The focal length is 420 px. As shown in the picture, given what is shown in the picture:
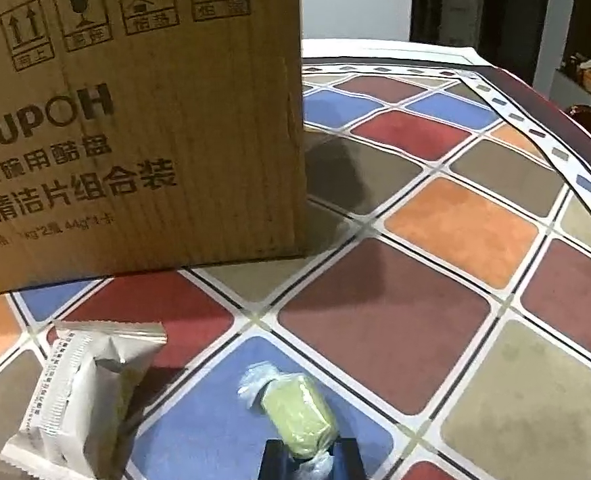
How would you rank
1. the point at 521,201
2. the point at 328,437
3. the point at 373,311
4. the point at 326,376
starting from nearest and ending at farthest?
the point at 328,437 → the point at 326,376 → the point at 373,311 → the point at 521,201

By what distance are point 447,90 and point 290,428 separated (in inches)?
14.35

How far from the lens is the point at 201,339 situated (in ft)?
0.512

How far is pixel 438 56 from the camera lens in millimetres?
484

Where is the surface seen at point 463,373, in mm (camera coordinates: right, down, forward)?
(61, 46, 137)

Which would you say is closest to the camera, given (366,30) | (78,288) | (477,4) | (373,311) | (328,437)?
(328,437)

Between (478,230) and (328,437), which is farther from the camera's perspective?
(478,230)

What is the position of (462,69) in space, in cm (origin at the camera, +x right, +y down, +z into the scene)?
(18.9, -21.2, 44.0)

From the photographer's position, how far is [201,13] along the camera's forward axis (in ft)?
0.368

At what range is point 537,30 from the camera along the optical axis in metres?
2.076

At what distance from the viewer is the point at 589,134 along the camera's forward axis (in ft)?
1.006

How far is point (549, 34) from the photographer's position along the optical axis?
192.8 cm

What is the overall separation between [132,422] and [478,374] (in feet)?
0.416

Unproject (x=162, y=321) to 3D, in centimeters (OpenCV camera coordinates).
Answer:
(-5.5, 3.2, 16.4)

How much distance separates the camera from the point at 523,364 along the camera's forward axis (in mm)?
138

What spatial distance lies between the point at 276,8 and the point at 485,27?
345.6 cm

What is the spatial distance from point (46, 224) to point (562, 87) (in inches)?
95.99

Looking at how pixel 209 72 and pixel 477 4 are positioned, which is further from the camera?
pixel 477 4

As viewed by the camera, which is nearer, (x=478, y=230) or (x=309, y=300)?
(x=309, y=300)

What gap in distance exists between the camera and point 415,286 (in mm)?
172

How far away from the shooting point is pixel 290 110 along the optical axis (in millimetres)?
138

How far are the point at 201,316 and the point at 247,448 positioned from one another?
6.1 centimetres

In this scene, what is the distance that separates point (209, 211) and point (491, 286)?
0.124 metres
